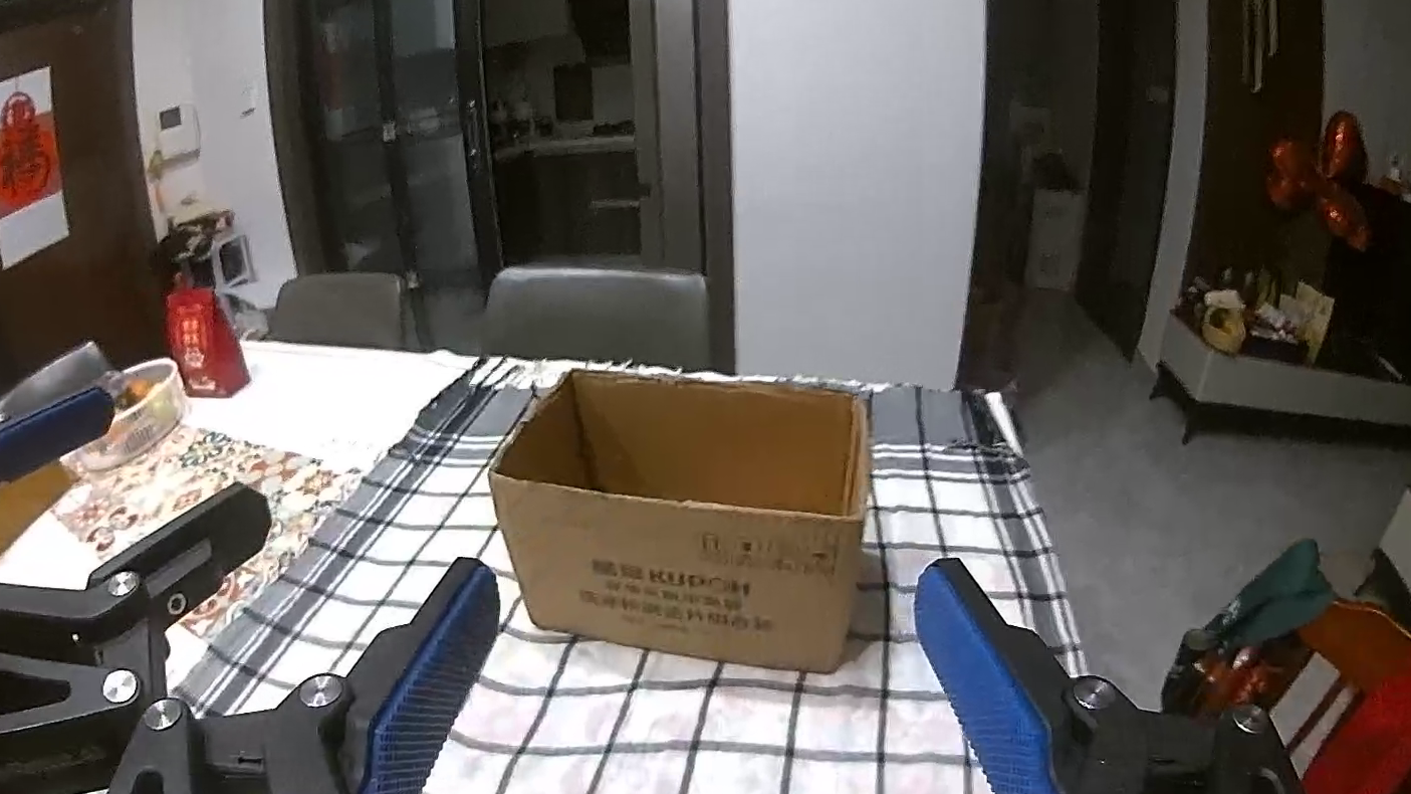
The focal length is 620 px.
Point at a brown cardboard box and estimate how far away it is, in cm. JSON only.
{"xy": [684, 516], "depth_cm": 34.2}
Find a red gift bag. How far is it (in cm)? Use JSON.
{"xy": [204, 344], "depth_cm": 76.1}
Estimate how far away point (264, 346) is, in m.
0.991
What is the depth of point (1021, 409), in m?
2.073
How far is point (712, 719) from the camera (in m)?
0.369
